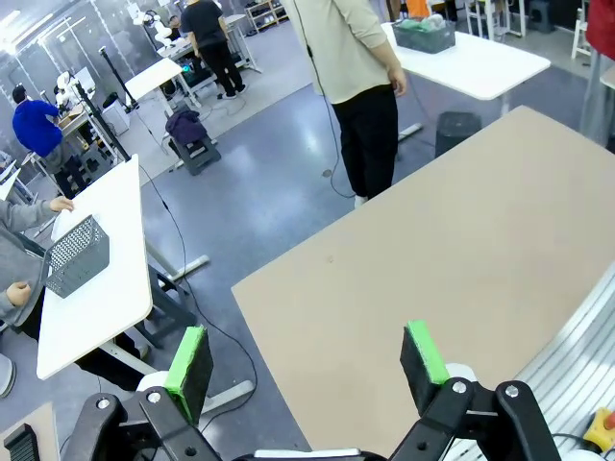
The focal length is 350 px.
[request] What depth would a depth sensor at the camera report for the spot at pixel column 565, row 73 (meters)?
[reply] about 2.58 m
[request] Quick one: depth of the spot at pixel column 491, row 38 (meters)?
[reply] about 3.17 m
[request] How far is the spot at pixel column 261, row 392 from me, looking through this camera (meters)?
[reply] about 1.60 m
